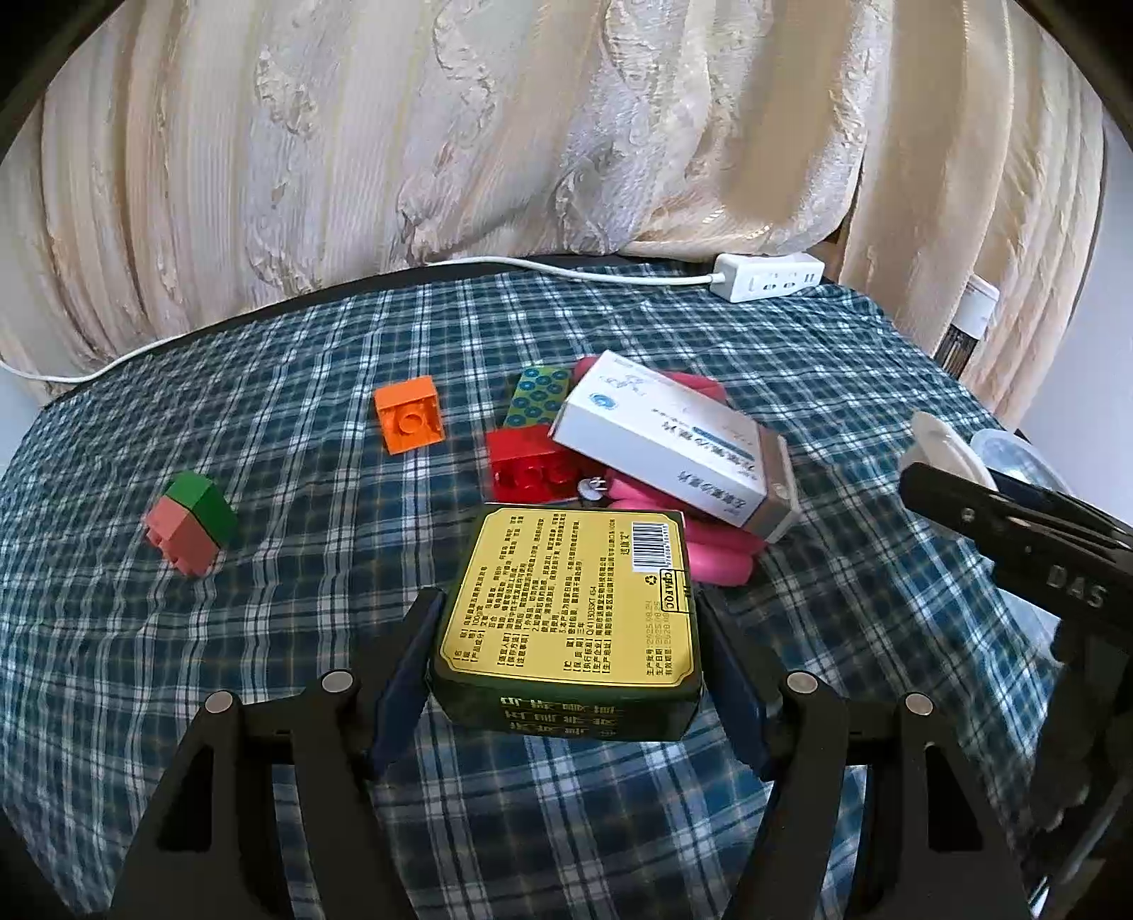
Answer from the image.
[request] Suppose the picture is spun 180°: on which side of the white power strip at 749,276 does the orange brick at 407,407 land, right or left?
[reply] right
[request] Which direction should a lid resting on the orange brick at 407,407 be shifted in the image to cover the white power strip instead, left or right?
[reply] right
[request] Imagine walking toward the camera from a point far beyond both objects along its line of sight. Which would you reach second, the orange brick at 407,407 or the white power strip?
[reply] the orange brick
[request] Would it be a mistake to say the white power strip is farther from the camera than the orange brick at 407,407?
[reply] no
